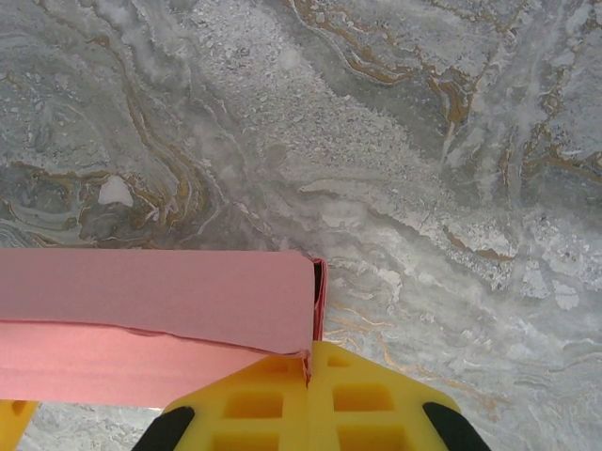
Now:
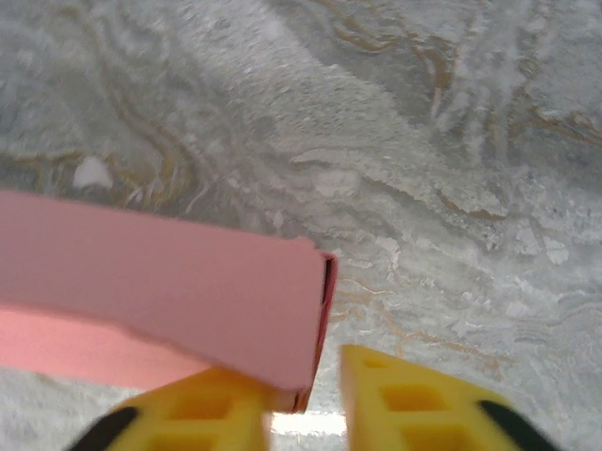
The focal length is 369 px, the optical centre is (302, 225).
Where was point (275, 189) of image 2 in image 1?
[282, 216]
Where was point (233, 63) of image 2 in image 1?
[250, 91]
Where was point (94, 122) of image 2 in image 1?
[119, 144]
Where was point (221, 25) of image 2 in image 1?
[240, 54]
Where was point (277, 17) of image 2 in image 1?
[294, 47]
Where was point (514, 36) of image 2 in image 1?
[538, 71]
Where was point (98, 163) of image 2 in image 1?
[120, 183]
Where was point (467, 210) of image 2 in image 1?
[474, 249]
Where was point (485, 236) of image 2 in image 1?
[491, 276]
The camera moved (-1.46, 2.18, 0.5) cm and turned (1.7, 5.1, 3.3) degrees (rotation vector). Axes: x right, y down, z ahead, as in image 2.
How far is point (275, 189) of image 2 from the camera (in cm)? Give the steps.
In image 1: (282, 216)
Lens distortion: small
Without the rotation = (282, 216) rotated by (-1.7, -5.1, -3.3) degrees = (249, 229)
Disparity in y = 229 - 189 = 40 px
Pixels from centre = 229 - 225 = 4 px
Depth = (focal length * move down - pixels from centre * move ahead) / disparity = (369 * 2.18 - 4 * 0.5) / 40 = (804.42 - 2) / 40 = 802.42 / 40 = 20.1 cm
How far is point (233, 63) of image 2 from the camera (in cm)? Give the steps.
In image 1: (250, 91)
Lens distortion: small
Without the rotation = (250, 91) rotated by (-1.7, -5.1, -3.3) degrees = (209, 105)
Disparity in y = 105 - 63 = 42 px
Pixels from centre = 105 - 225 = -120 px
Depth = (focal length * move down - pixels from centre * move ahead) / disparity = (369 * 2.18 - (-120) * 0.5) / 42 = (804.42 - (-60)) / 42 = 864.42 / 42 = 20.6 cm
